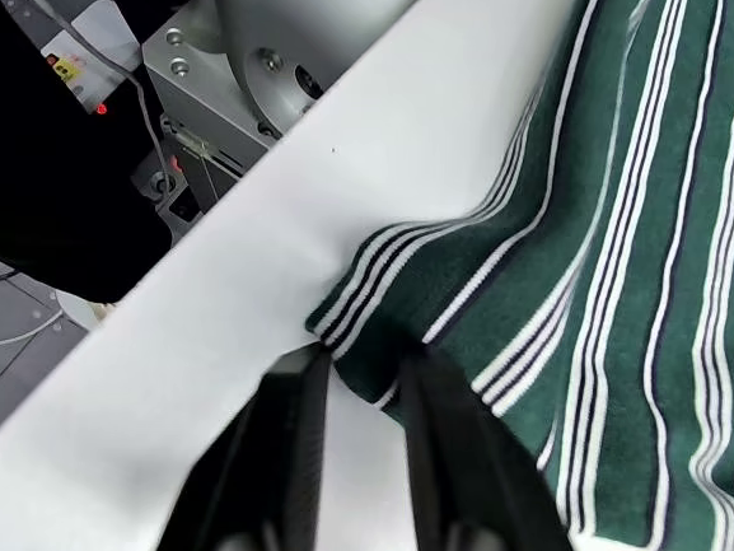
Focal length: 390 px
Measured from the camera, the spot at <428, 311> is 9.7 cm away.
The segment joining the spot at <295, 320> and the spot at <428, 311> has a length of 3.5 cm.
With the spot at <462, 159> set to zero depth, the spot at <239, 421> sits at -6.1 cm.
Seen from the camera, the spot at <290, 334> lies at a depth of 10.2 cm.
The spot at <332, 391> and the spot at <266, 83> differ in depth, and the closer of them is the spot at <332, 391>.
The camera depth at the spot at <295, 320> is 10.3 cm.
